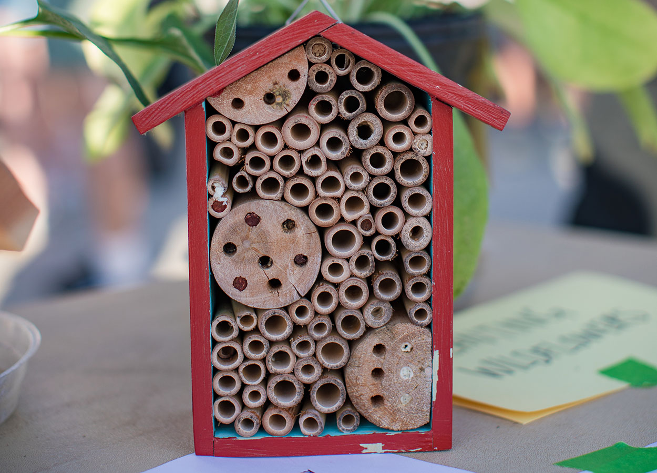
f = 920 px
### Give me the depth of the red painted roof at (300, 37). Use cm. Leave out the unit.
50.9

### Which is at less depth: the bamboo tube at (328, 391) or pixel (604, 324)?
bamboo tube at (328, 391)

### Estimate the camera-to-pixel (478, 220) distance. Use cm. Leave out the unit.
59.7

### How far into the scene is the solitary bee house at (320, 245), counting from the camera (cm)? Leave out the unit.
53.1

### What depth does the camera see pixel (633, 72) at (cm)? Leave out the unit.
66.8

